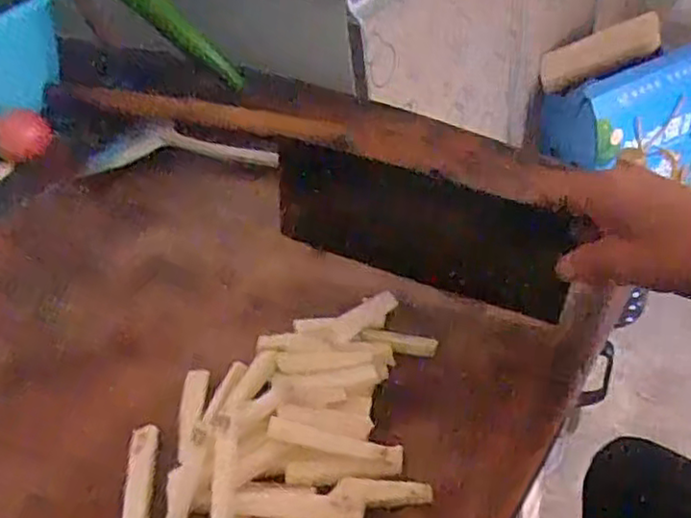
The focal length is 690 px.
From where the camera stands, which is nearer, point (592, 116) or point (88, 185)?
point (88, 185)

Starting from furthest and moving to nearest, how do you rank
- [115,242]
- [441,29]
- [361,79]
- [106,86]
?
[441,29] → [361,79] → [106,86] → [115,242]

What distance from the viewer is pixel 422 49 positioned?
0.898 meters

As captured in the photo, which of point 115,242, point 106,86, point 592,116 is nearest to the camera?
point 115,242

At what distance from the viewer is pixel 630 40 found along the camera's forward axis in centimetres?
126.1

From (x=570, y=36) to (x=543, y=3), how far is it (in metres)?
0.232

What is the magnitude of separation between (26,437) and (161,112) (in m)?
0.310

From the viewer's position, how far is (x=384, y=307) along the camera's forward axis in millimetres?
470

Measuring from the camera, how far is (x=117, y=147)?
2.046 feet

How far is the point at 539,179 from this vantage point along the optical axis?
56.1 centimetres

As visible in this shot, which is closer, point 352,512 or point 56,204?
point 352,512

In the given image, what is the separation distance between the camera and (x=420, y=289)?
481mm

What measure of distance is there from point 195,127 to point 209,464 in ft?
1.089

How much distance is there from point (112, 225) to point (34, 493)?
0.742 feet

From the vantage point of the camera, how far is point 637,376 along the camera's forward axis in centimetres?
108.9

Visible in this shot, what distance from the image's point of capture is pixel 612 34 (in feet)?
3.988

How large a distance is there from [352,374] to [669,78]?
0.940 metres

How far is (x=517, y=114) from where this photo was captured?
4.031 ft

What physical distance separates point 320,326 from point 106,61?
0.384 meters

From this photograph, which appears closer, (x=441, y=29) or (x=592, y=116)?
(x=441, y=29)

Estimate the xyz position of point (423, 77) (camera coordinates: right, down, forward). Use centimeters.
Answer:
(10.8, -25.2, 94.1)

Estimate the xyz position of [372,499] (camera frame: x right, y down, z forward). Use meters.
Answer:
(0.015, 0.131, 0.377)

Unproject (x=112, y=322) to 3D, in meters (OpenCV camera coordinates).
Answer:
(-0.168, 0.046, 0.511)
